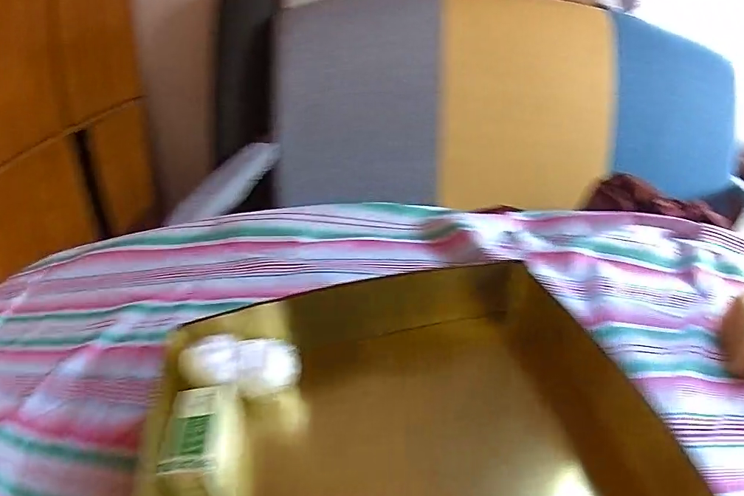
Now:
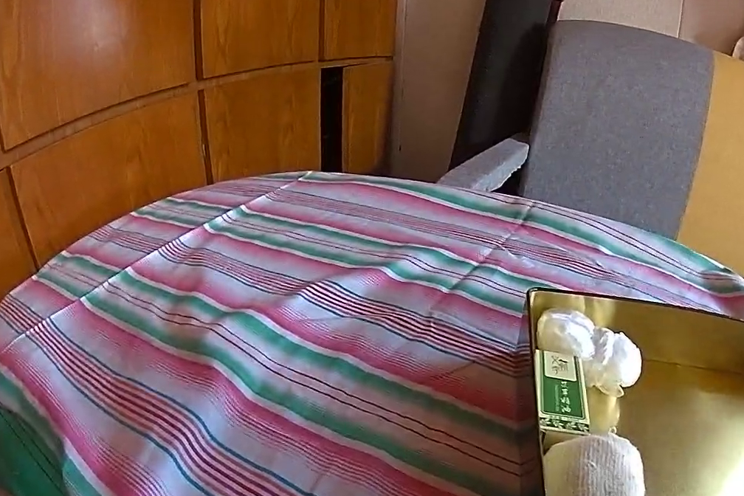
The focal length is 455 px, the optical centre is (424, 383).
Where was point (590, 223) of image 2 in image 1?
[291, 217]
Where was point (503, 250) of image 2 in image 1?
[203, 279]
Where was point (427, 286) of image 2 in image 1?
[127, 345]
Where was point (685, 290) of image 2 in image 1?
[394, 250]
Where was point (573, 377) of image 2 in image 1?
[212, 409]
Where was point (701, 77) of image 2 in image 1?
[433, 20]
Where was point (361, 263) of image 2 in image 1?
[81, 342]
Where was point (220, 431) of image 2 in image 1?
out of view
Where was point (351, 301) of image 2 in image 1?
[68, 385]
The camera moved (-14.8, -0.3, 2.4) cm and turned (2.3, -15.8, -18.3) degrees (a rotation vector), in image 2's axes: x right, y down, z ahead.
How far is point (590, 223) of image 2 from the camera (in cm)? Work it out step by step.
In image 1: (291, 217)
Lens distortion: too large to triangulate
Depth ~ 48.2 cm
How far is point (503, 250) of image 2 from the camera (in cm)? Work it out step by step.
In image 1: (203, 279)
Lens distortion: too large to triangulate
Depth ~ 45.2 cm
